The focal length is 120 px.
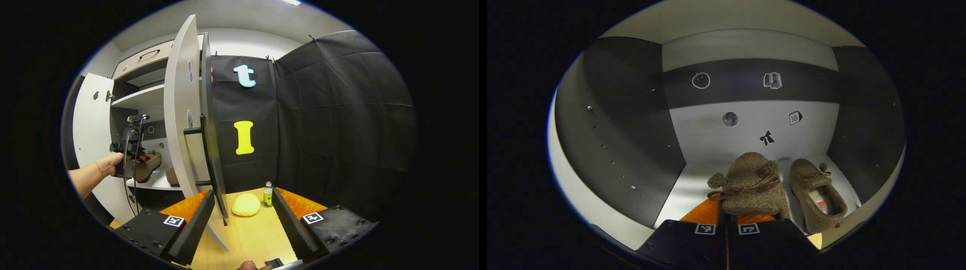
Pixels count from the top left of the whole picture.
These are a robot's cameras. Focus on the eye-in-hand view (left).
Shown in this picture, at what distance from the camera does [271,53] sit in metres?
1.114

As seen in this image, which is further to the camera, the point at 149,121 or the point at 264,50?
the point at 264,50

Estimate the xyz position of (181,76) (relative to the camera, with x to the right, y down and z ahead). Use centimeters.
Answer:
(-9.6, -11.4, 15.9)

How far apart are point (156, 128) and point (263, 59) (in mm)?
1332

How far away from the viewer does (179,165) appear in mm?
142

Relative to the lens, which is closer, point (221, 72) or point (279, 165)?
point (221, 72)

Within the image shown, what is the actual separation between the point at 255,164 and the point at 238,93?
0.779 m

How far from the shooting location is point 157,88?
355 millimetres

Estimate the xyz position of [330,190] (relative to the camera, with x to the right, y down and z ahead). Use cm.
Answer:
(63.6, 41.7, 58.8)

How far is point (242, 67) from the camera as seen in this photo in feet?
3.330

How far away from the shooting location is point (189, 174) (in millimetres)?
159

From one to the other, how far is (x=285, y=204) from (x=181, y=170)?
135 mm

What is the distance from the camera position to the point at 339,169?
1.796 ft

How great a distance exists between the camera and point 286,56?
0.869 m

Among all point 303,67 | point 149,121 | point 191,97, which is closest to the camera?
point 191,97

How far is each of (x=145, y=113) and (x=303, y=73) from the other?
1.214 meters

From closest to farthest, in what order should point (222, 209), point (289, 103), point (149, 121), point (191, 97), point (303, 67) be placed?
point (191, 97)
point (222, 209)
point (149, 121)
point (303, 67)
point (289, 103)

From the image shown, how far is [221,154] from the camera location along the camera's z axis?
3.419 feet

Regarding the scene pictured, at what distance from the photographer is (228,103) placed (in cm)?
102.7

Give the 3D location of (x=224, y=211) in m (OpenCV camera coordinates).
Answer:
(-0.073, 0.387, 0.456)

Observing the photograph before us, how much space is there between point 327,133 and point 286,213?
0.788 metres

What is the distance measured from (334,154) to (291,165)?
489 millimetres
